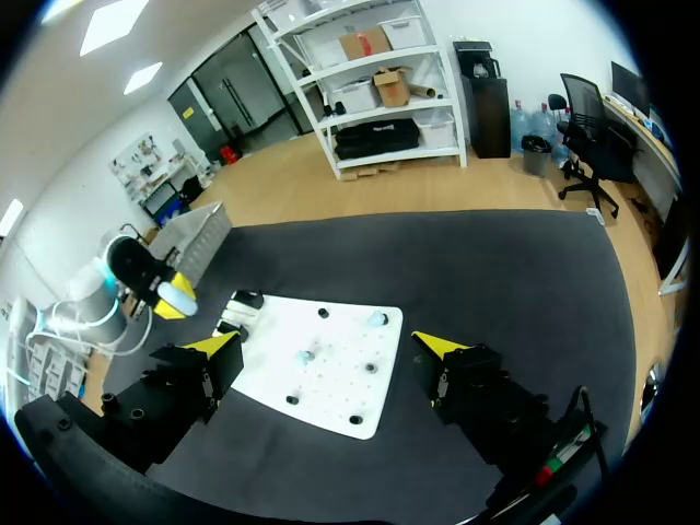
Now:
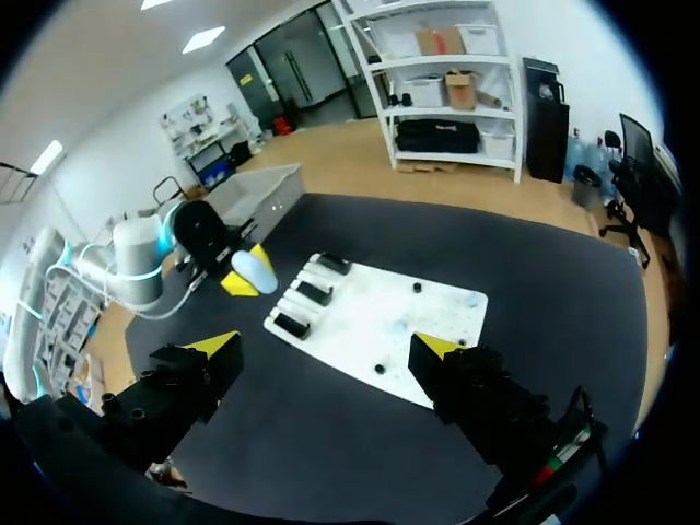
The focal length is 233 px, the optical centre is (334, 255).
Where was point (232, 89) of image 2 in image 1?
[176, 124]
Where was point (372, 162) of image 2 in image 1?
[316, 176]
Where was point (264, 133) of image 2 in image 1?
[212, 165]
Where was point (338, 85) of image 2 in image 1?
[277, 105]
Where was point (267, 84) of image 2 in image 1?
[209, 114]
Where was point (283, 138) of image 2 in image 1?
[231, 166]
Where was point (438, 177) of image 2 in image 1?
[382, 180]
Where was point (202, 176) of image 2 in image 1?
[158, 218]
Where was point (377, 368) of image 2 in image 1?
[288, 399]
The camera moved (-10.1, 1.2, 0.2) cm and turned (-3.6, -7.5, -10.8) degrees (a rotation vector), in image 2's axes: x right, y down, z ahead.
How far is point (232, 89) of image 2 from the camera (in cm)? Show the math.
Match in image 1: (176, 124)
Lens distortion: too large to triangulate
Depth by eye ≈ 332.3 cm
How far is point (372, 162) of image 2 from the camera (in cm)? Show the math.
Match in image 1: (316, 176)
Lens distortion: too large to triangulate
Depth by eye ≈ 217.8 cm
